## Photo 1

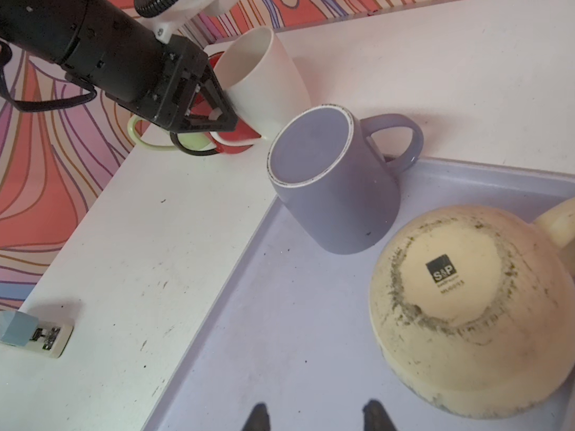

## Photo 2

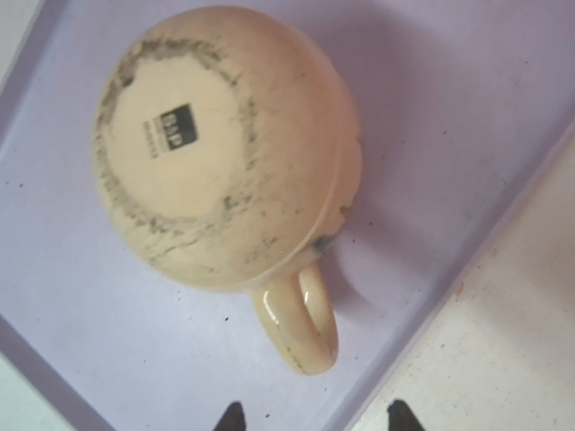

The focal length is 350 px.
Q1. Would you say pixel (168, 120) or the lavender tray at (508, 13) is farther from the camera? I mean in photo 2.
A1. The lavender tray at (508, 13)

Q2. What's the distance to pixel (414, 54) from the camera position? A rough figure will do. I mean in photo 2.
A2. 17 cm

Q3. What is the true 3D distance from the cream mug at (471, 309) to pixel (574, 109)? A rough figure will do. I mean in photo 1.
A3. 22 cm

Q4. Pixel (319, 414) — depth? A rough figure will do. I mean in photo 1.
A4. 25 cm

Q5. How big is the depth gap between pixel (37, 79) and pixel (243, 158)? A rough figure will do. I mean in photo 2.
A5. 13 cm

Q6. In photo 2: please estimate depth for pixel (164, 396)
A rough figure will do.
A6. 21 cm

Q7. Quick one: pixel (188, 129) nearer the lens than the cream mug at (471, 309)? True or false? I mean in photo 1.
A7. False

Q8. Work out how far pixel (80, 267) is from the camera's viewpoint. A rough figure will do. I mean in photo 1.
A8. 54 cm

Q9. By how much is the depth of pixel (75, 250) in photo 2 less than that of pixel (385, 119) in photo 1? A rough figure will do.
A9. 4 cm

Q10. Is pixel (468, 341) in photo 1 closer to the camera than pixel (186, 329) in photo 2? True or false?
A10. True

